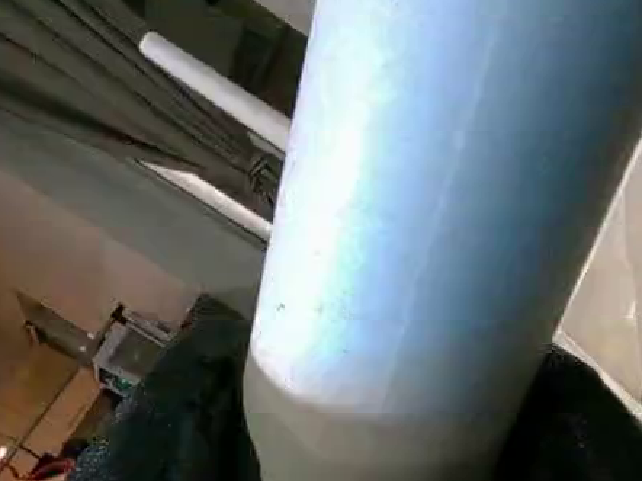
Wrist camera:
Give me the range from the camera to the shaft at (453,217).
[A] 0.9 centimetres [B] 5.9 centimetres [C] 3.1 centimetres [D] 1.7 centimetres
[B]
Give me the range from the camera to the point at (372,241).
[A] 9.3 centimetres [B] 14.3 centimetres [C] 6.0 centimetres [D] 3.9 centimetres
[C]
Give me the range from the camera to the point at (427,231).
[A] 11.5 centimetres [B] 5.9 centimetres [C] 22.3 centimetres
[B]
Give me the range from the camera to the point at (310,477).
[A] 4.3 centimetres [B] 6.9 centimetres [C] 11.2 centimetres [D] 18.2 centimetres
[B]
